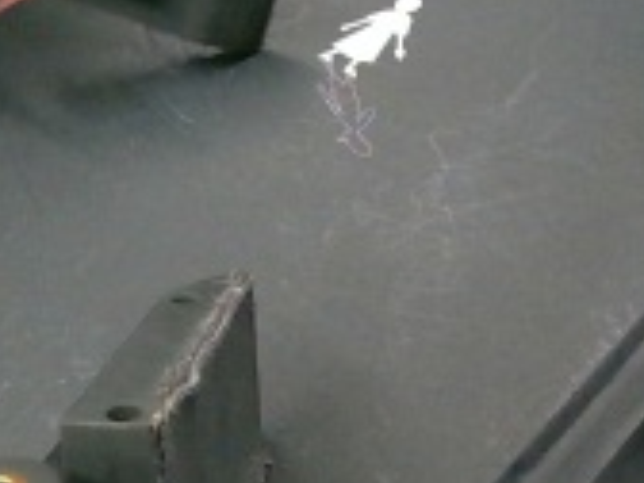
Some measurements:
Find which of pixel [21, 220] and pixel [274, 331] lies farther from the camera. pixel [21, 220]
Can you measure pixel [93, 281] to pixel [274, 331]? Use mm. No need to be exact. 34 mm
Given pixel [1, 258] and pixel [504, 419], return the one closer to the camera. pixel [504, 419]
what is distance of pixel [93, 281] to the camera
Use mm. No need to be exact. 130 mm
